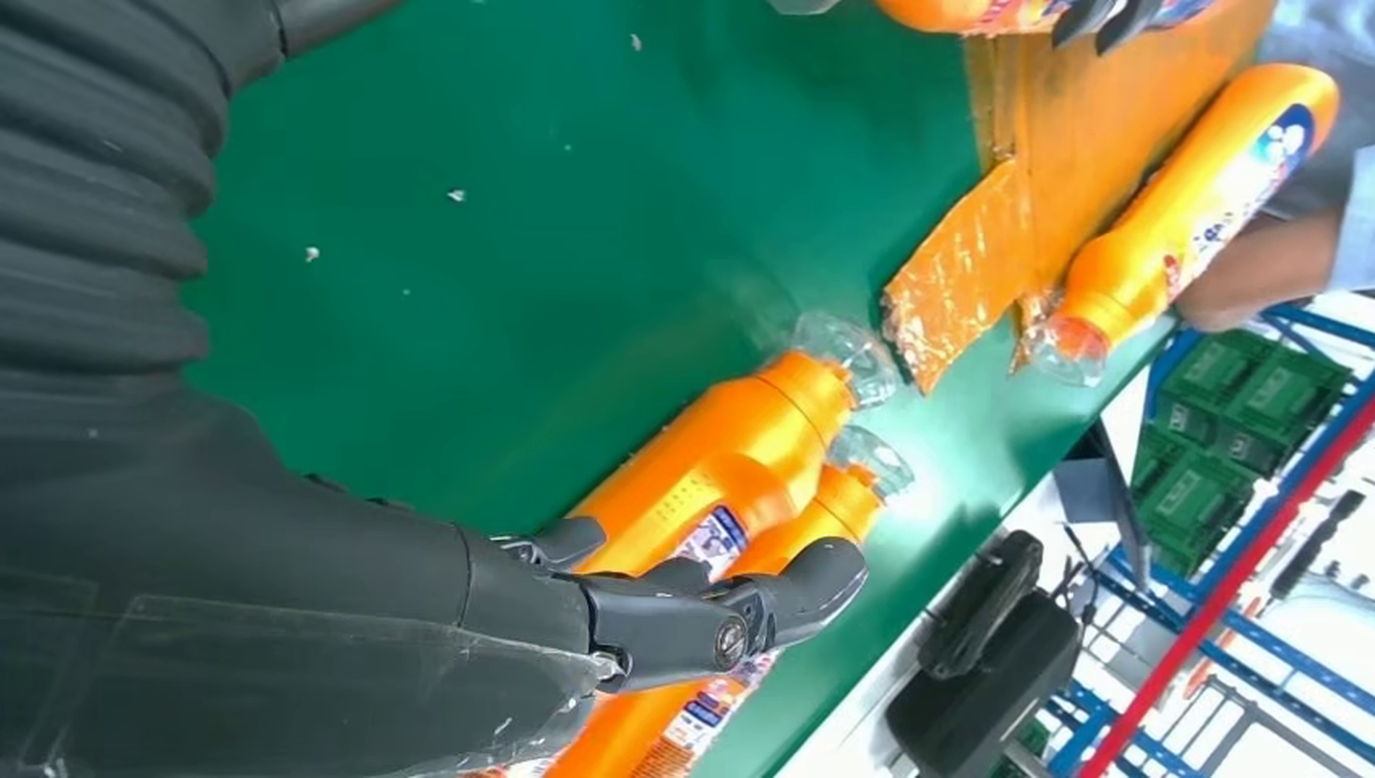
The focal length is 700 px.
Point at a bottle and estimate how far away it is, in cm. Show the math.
Position in the image: (1262, 128)
Edges: (1040, 366), (1314, 70)
Span in pixels = sqrt((1314 - 1040)^2 + (366 - 70)^2) = 403 px
Actual span: about 30.4 cm
Distance = focal length * actual span / span in pixels = 700 * 30.4 / 403 = 52.8 cm
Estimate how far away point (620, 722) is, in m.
0.38
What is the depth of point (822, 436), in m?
0.36
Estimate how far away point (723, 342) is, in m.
0.37
